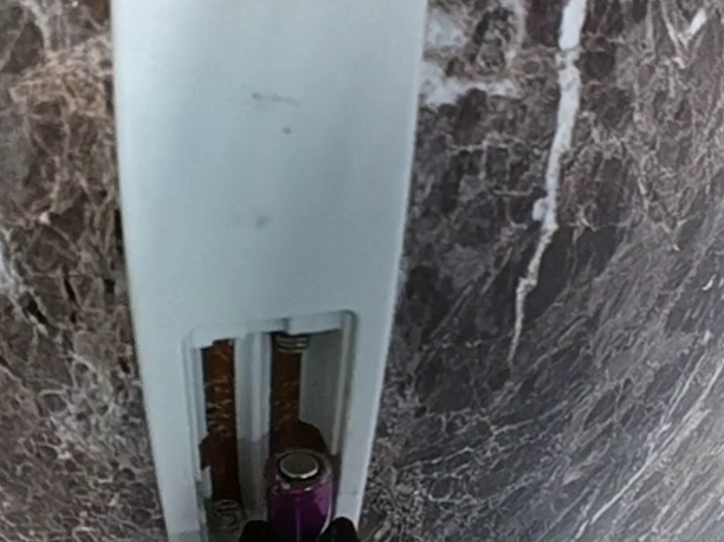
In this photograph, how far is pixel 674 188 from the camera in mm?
127

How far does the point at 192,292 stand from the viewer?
66mm

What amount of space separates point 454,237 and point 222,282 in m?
0.052

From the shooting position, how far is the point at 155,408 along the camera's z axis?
72 mm

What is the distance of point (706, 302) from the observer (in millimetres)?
160

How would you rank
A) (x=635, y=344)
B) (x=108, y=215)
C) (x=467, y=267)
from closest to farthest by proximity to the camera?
(x=108, y=215)
(x=467, y=267)
(x=635, y=344)

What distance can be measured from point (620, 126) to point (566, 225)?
0.079ft

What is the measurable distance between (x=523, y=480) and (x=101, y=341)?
0.419ft

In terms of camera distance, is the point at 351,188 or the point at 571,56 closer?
the point at 351,188

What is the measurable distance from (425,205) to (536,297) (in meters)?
0.040

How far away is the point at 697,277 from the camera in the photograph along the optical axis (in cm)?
15.0

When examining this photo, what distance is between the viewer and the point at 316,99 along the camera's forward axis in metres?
0.061

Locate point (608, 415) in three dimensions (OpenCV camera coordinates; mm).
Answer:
(77, 44, 164)

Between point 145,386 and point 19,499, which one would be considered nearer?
point 145,386

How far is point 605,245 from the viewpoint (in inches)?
4.93

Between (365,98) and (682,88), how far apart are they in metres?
0.092

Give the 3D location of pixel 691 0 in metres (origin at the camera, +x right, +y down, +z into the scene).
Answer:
(0.074, -0.058, 0.104)

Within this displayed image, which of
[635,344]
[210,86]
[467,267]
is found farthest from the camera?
[635,344]

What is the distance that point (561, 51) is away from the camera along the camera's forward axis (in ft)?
0.316

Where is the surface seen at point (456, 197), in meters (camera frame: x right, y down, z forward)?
(0.017, -0.013, 0.101)

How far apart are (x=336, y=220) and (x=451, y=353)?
0.060 m

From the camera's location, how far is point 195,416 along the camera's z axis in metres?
0.077

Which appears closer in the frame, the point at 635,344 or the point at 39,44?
the point at 39,44
